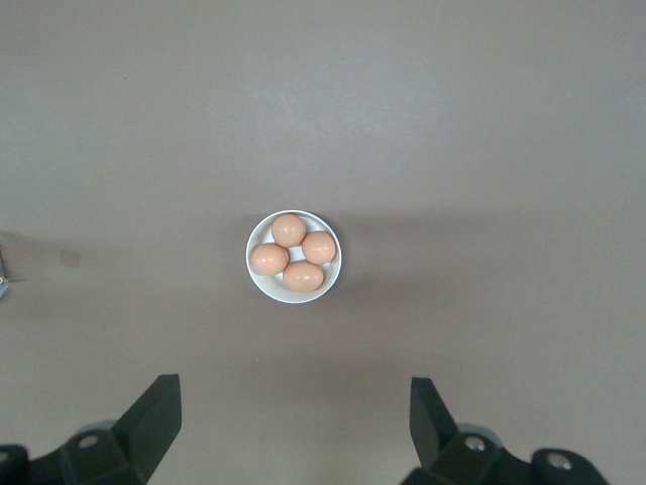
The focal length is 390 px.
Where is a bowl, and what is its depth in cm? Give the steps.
Pixel: (273, 285)
Opposite edges: (246, 257), (341, 257)
Apparent size = 341 - 246 = 95 px
Physical size ≈ 12.1 cm
Distance from the camera = focal length * physical size / apparent size = 390 * 12.1 / 95 = 49.7 cm
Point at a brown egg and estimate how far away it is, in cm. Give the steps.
Pixel: (301, 277)
Opposite edges: (283, 276), (323, 276)
Apparent size = 323 - 283 = 40 px
Physical size ≈ 5.1 cm
Distance from the camera = focal length * physical size / apparent size = 390 * 5.1 / 40 = 49.7 cm
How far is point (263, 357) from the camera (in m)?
0.567
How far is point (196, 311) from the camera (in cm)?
55.7
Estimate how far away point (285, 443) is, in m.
0.595
